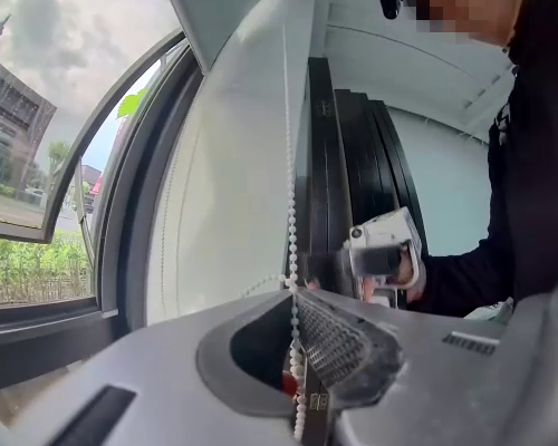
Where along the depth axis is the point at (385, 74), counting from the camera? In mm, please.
1067 millimeters.
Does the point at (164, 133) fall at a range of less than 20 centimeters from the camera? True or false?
False.
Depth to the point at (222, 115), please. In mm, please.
291 millimeters.
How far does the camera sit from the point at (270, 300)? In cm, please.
7.4 centimeters.
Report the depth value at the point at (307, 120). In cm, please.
34.5 centimeters.
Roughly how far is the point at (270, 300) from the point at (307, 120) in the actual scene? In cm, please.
39.0 centimeters.
